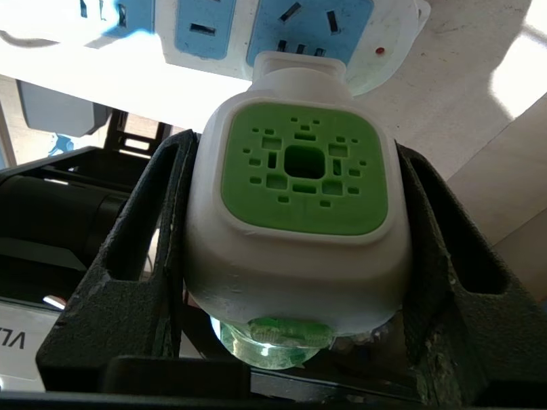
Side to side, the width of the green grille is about 4 cm.
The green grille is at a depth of 10 cm.
